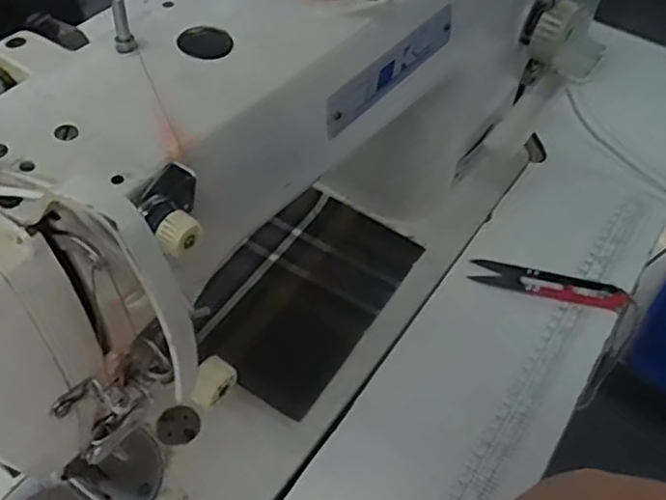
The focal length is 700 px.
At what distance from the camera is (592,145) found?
1.899 feet

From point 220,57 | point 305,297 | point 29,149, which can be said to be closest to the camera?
point 29,149

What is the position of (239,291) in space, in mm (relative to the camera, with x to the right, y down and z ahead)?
(-62, 28, 463)

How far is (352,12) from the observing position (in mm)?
296

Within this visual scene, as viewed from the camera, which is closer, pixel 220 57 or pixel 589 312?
pixel 220 57

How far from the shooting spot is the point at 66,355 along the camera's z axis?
0.751ft

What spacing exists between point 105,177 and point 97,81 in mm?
50

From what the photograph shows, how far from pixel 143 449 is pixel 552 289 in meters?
0.28

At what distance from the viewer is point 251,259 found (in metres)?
0.48

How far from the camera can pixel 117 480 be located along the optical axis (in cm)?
37.8

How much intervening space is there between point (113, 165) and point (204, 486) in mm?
219

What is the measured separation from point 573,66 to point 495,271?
31.5 cm

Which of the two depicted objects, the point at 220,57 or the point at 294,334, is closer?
the point at 220,57

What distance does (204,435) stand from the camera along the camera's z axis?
0.39m

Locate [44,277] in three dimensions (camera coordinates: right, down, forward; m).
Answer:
(-0.087, 0.008, 0.210)

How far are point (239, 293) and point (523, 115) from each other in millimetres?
279

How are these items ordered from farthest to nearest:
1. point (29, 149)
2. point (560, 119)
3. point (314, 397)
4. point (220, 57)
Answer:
1. point (560, 119)
2. point (314, 397)
3. point (220, 57)
4. point (29, 149)

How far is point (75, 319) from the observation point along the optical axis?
0.23 m

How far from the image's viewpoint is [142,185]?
8.72 inches

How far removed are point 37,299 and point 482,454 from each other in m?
0.28

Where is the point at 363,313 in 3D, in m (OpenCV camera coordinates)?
(0.020, 0.042, 0.466)

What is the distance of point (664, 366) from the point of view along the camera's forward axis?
27.73 inches

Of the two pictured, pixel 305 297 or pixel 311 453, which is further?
pixel 305 297
